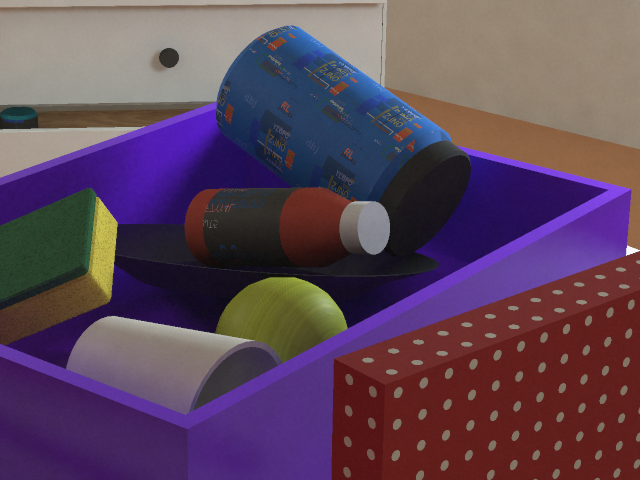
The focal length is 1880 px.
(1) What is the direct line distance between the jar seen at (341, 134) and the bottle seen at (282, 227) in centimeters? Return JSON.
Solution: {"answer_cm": 7.3}
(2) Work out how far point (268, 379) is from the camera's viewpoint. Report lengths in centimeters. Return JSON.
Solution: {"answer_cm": 86.9}
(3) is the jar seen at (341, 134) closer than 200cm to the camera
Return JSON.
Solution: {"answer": true}
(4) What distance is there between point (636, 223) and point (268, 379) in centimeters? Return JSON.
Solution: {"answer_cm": 269.7}
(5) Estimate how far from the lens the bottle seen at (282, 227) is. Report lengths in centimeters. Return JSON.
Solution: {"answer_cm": 107.4}
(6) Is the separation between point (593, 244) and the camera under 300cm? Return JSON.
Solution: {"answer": true}
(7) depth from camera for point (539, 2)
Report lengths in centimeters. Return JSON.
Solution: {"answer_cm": 395.0}
